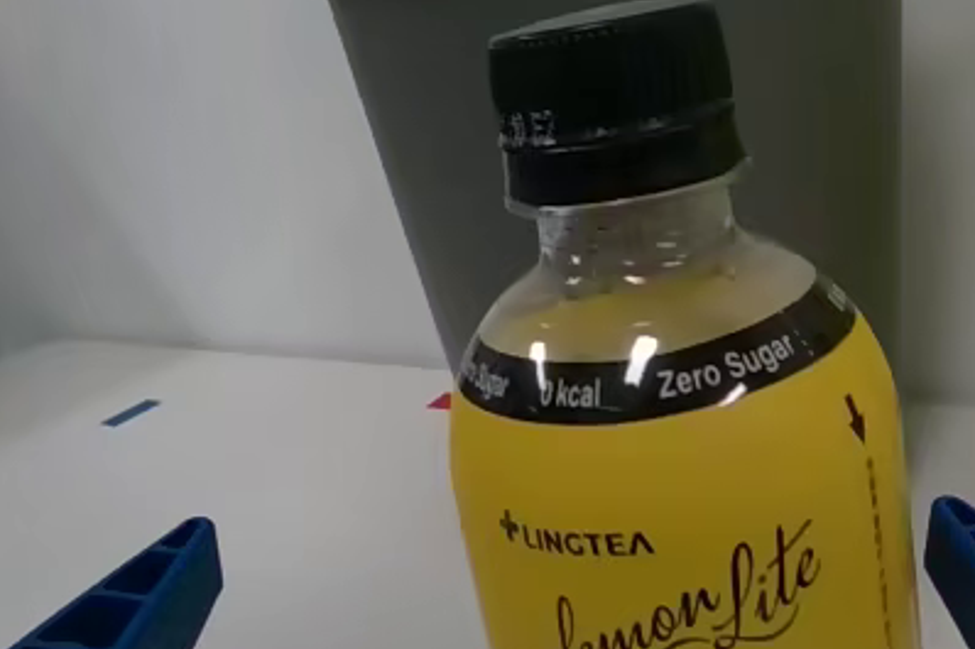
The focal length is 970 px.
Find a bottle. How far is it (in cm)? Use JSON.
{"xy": [704, 625], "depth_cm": 11.1}
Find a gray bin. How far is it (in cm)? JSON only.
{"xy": [819, 84], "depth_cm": 27.9}
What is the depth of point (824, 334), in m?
0.118
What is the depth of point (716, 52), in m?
0.115
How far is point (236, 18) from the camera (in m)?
0.589
